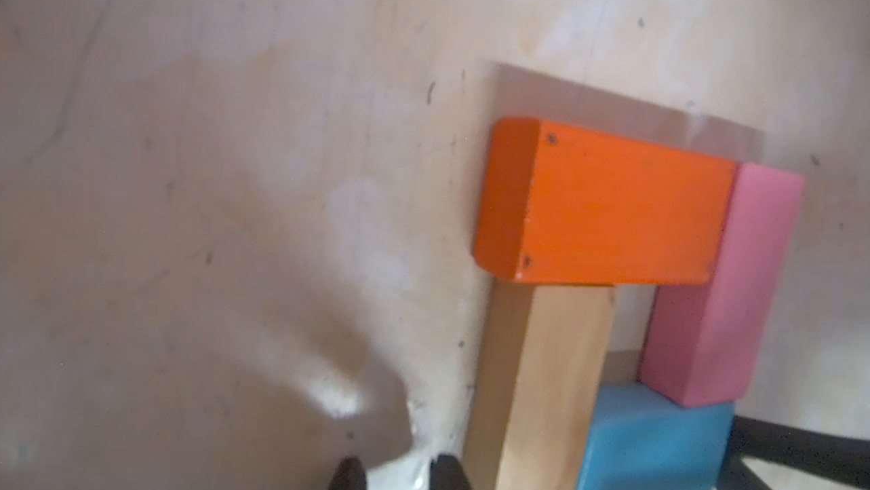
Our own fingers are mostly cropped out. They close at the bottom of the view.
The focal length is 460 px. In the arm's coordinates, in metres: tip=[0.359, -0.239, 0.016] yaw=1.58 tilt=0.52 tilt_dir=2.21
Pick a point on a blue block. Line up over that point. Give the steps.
Blue block: at (656, 447)
Spot straight below the gripper: (383, 465)
Error right in the image: about 0.071 m
Error up in the image: about -0.008 m (as if seen from straight overhead; perspective puts the point's pixel above the landing spot)
Image right, in the arm's axes = (cos(yaw), sin(yaw)) = (cos(1.58), sin(1.58)) = (-0.009, 1.000)
Image up, in the arm's axes = (-sin(yaw), cos(yaw)) = (-1.000, -0.009)
Move = error right * image right + error up * image up = 0.071 * (-0.009, 1.000) + (-0.008) * (-1.000, -0.009) = (0.007, 0.071) m
New position = tip + move = (0.359, -0.239) + (0.007, 0.071) = (0.366, -0.168) m
Distance to move = sqrt(0.007^2 + 0.071^2) = 0.071 m
Lined up before the move (within 0.02 m)? 0.071 >= 0.02, so no
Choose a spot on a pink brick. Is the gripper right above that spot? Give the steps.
Pink brick: at (706, 320)
Spot straight below the gripper: (383, 465)
Error right in the image: about 0.082 m
Error up in the image: about 0.023 m
Image right, in the arm's axes = (cos(yaw), sin(yaw)) = (cos(1.58), sin(1.58)) = (-0.009, 1.000)
Image up, in the arm's axes = (-sin(yaw), cos(yaw)) = (-1.000, -0.009)
Move = error right * image right + error up * image up = 0.082 * (-0.009, 1.000) + 0.023 * (-1.000, -0.009) = (-0.024, 0.082) m
New position = tip + move = (0.359, -0.239) + (-0.024, 0.082) = (0.335, -0.157) m
Distance to move = sqrt((-0.024)^2 + 0.082^2) = 0.085 m
Lined up (within 0.02 m)? 0.085 >= 0.02, so no
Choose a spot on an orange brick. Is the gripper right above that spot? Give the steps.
Orange brick: at (601, 210)
Spot straight below the gripper: (383, 465)
Error right in the image: about 0.040 m
Error up in the image: about 0.053 m
Image right, in the arm's axes = (cos(yaw), sin(yaw)) = (cos(1.58), sin(1.58)) = (-0.009, 1.000)
Image up, in the arm's axes = (-sin(yaw), cos(yaw)) = (-1.000, -0.009)
Move = error right * image right + error up * image up = 0.040 * (-0.009, 1.000) + 0.053 * (-1.000, -0.009) = (-0.053, 0.040) m
New position = tip + move = (0.359, -0.239) + (-0.053, 0.040) = (0.306, -0.199) m
Distance to move = sqrt((-0.053)^2 + 0.040^2) = 0.066 m
Lined up (within 0.02 m)? 0.066 >= 0.02, so no
